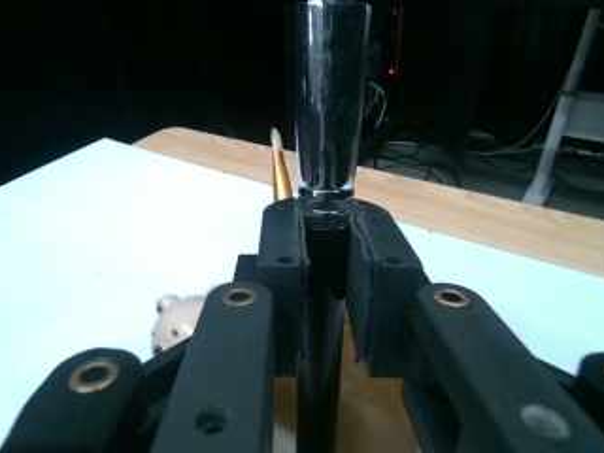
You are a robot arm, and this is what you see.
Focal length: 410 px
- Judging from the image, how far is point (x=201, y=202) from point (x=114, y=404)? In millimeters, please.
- Roughly 313 millimeters.
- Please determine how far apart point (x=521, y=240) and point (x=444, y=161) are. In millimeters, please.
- Somewhere around 1601 millimeters.
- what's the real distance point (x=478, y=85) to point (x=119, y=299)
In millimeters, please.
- Somewhere around 1433 millimeters.
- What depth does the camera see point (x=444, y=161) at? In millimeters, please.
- It's 1815 millimeters away.
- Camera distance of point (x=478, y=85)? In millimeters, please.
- Depth: 1393 millimeters.
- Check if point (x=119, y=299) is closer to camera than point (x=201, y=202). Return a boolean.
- true
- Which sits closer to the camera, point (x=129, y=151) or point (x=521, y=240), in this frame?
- The nearer one is point (x=521, y=240).
